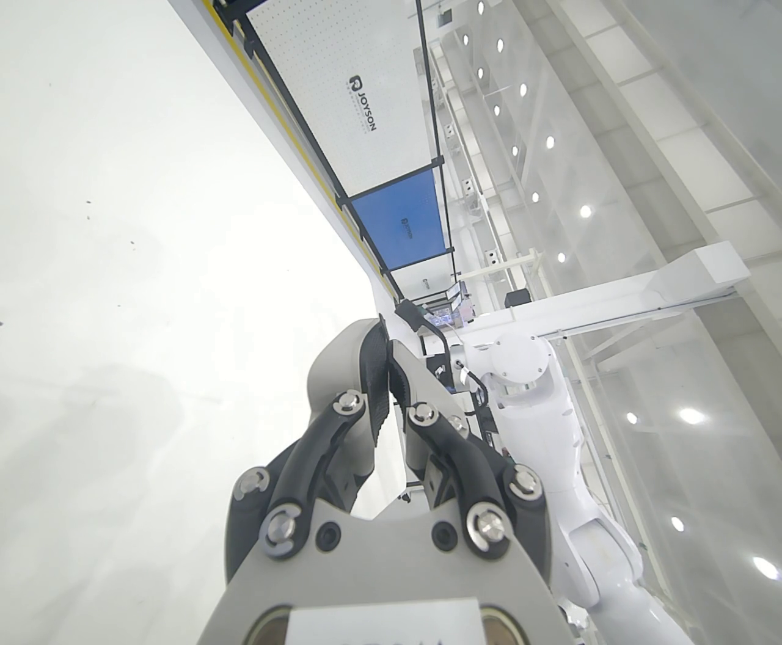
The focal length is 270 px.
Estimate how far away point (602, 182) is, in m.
3.20
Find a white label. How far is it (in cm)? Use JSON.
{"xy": [427, 621], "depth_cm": 4.6}
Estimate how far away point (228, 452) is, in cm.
22.6
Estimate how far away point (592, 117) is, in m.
3.23
